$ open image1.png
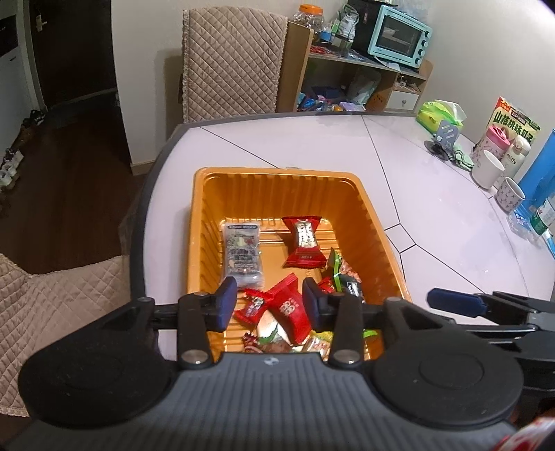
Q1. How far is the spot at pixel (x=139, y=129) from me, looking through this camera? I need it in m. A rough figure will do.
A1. 1.2

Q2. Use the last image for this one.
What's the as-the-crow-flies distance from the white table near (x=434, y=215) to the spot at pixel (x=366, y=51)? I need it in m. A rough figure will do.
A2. 1.1

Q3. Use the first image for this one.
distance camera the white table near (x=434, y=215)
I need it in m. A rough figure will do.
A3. 0.4

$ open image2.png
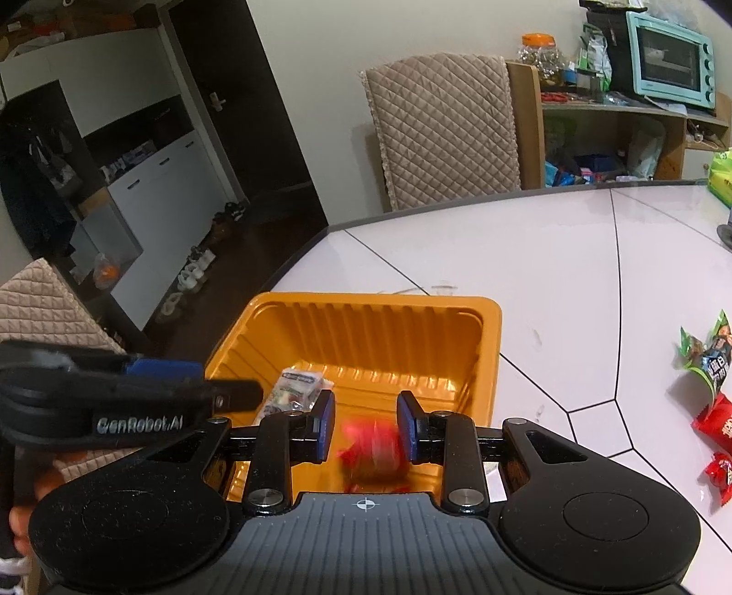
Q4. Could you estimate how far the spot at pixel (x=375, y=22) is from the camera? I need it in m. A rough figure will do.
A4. 0.8

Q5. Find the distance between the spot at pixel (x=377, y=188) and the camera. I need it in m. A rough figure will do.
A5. 1.3

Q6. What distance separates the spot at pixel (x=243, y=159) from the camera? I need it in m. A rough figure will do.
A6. 2.7

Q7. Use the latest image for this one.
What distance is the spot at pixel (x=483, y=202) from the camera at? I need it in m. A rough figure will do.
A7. 0.5

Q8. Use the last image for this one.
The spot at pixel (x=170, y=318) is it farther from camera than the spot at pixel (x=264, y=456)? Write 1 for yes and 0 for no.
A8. 1

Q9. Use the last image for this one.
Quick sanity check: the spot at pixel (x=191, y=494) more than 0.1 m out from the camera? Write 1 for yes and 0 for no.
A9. 0

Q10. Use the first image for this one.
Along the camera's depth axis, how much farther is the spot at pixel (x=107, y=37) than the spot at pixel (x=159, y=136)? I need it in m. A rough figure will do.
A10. 0.2

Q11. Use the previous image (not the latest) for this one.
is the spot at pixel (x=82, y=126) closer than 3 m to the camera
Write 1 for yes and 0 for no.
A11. 1

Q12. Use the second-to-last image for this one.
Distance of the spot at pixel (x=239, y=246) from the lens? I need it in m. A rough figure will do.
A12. 0.3

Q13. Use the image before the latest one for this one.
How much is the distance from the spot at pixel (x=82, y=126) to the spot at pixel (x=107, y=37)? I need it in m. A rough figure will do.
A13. 0.9

